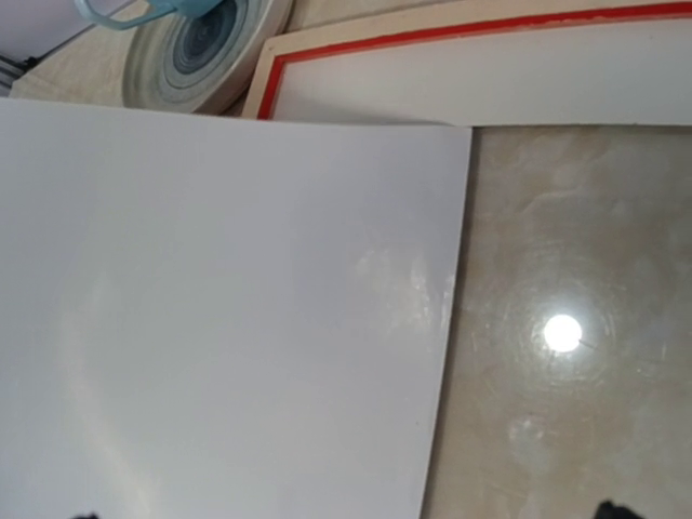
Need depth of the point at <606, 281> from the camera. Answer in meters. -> 0.204 meters
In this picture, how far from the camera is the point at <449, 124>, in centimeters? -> 26.3 centimeters
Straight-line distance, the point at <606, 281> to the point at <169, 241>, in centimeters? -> 21.0 centimeters
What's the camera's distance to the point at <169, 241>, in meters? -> 0.283 meters
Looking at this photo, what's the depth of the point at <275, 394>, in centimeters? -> 27.2 centimeters
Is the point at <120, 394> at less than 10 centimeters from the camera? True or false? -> false
